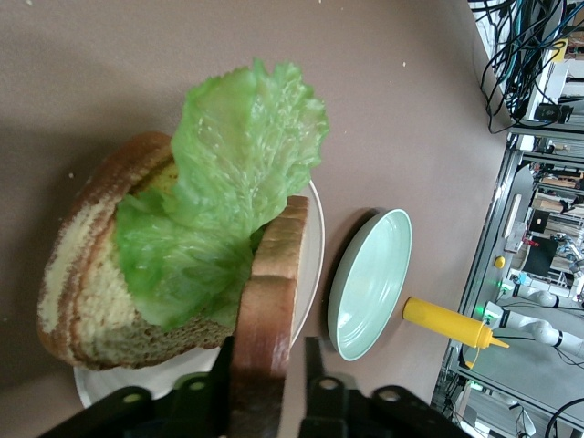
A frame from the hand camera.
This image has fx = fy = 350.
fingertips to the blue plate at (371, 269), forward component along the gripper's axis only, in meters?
Roughly 0.312m.
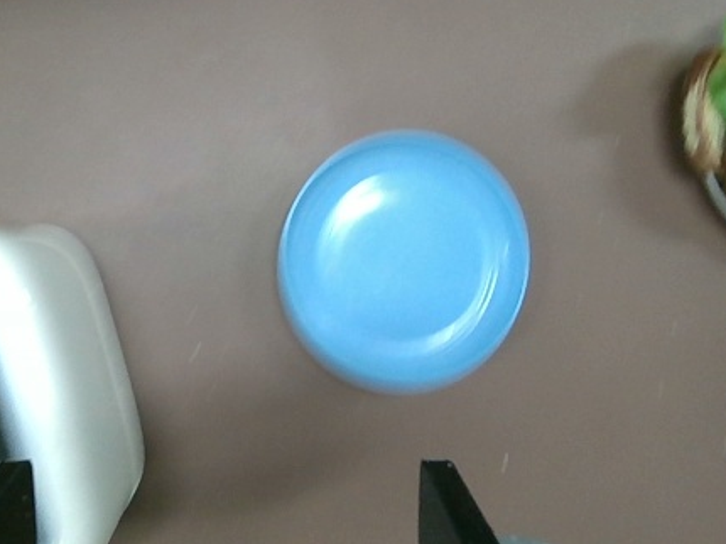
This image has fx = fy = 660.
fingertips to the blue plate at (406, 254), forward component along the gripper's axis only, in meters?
Roughly 0.368m.
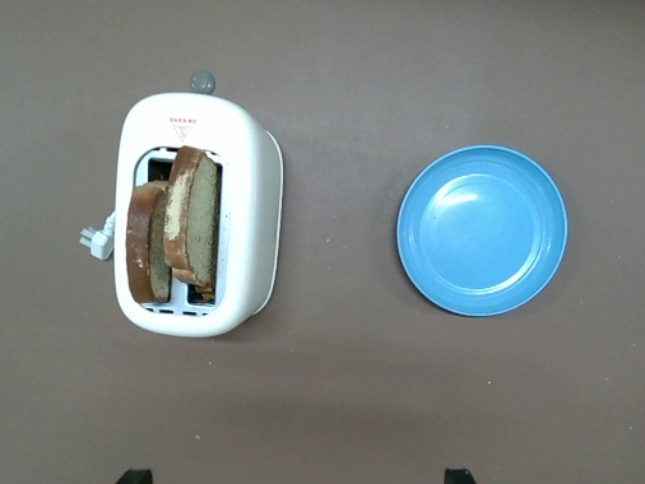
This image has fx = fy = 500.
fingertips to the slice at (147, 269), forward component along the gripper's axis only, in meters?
Roughly 0.241m.
